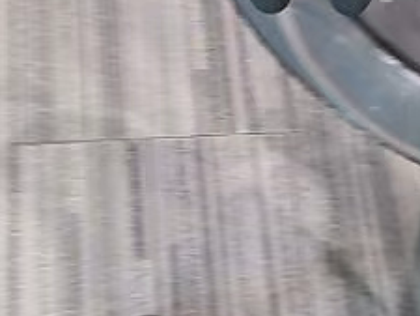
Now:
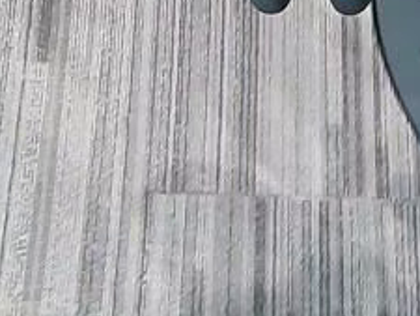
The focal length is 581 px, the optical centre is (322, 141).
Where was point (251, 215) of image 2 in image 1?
[124, 159]
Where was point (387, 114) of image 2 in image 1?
[252, 58]
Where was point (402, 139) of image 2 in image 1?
[269, 79]
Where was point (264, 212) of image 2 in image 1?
[136, 154]
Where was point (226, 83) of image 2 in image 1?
[87, 38]
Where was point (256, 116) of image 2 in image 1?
[121, 67]
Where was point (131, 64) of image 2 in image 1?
out of view
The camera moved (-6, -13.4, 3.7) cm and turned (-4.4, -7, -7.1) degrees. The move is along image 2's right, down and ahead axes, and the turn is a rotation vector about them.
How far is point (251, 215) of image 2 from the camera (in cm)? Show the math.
Match in image 1: (124, 159)
Lens distortion: small
Without the rotation = (124, 159) rotated by (4.4, 7, 7.1) degrees = (202, 95)
Shift in y = 95 − 215 = -120 px
Pixels from centre = 95 − 141 = -46 px
Depth = (focal length × move down − pixels from centre × move ahead) ÷ shift = (581 × (-13.4) − (-46) × 3.7) ÷ (-120) = (-7785.4 − (-170.2)) ÷ (-120) = -7615.2 ÷ (-120) = 63.5 cm
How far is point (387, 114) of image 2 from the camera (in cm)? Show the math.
Match in image 1: (252, 58)
Lens distortion: small
Without the rotation = (252, 58) rotated by (4.4, 7, 7.1) degrees = (336, 9)
Shift in y = 9 − 114 = -105 px
Pixels from centre = 9 − 141 = -132 px
Depth = (focal length × move down − pixels from centre × move ahead) ÷ shift = (581 × (-13.4) − (-132) × 3.7) ÷ (-105) = (-7785.4 − (-488.4)) ÷ (-105) = -7297 ÷ (-105) = 69.5 cm
